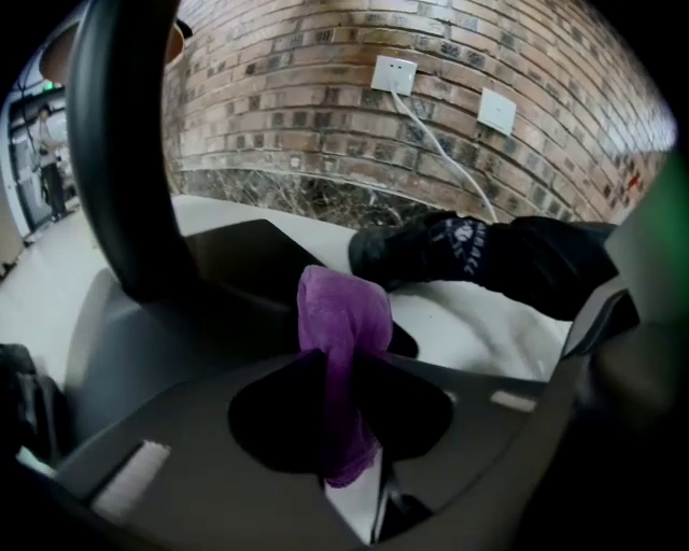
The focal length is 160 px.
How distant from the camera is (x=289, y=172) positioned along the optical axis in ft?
1.332

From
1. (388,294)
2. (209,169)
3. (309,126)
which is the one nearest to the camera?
(388,294)

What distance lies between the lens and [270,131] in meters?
0.354

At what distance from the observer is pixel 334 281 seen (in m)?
0.111

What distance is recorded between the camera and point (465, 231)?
16.0cm

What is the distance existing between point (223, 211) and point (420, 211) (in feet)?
1.875

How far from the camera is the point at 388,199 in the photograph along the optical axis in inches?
14.63

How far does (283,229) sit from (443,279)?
0.348 m

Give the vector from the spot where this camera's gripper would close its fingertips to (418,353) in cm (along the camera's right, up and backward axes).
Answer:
(7.9, -3.7, -5.0)

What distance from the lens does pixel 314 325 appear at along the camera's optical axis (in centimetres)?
9.9

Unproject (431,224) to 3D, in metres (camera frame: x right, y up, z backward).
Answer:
(0.119, 0.064, -0.192)

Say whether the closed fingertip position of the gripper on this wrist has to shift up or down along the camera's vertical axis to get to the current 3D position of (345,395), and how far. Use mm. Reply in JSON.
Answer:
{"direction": "down", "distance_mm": 27}

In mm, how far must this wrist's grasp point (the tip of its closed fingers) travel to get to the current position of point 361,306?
31

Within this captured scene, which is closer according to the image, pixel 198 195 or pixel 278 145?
pixel 278 145

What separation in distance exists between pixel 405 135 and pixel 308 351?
1.453 ft

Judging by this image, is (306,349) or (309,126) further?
(309,126)

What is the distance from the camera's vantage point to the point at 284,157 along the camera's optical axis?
1.282 feet

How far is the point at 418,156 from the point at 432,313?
34.4 cm

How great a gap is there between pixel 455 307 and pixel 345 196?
359 millimetres

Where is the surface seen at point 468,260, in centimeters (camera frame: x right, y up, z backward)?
(14.4, 1.3, -15.4)

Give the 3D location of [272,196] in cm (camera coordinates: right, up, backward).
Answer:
(-20.9, 23.7, -45.3)

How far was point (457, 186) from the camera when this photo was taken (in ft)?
1.030

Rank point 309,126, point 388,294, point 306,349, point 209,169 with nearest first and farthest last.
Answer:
point 306,349 < point 388,294 < point 309,126 < point 209,169

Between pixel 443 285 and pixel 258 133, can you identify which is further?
pixel 258 133

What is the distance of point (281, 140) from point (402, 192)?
1.181 ft

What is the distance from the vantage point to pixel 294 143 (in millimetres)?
363

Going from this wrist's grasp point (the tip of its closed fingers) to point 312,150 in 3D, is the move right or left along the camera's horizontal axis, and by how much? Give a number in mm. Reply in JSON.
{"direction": "left", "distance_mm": 81}
